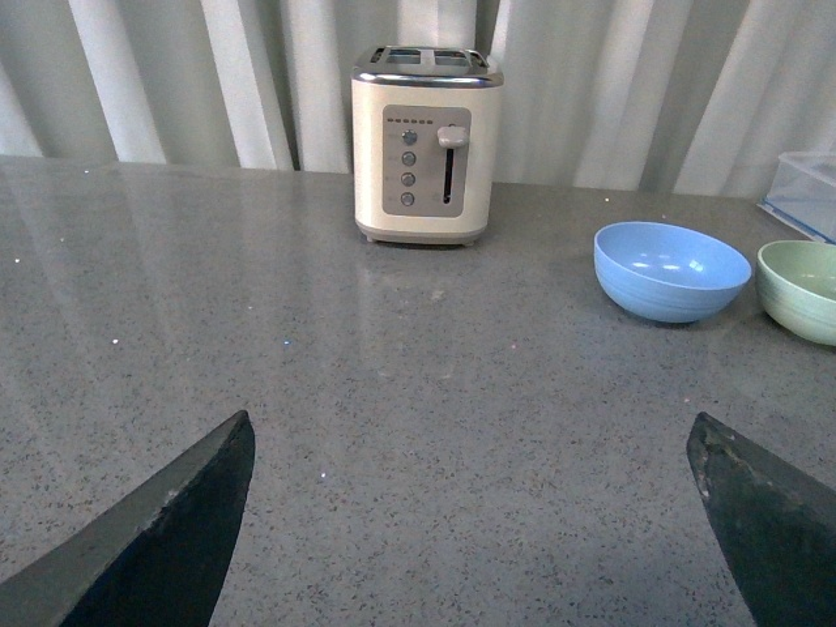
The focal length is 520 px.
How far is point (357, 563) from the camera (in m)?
0.26
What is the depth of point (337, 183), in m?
0.78
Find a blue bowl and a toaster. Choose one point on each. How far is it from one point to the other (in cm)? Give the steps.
Blue bowl: at (673, 271), depth ≈ 51.9 cm
Toaster: at (427, 145), depth ≈ 50.9 cm
Offset in the image plane ≈ 27.4 cm
Depth offset = 51.9 - 50.9 = 1.0 cm
Straight-line distance = √(offset in the image plane² + depth offset²) = √(27.4² + 1.0²) = 27.4 cm
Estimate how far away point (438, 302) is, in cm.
49.0
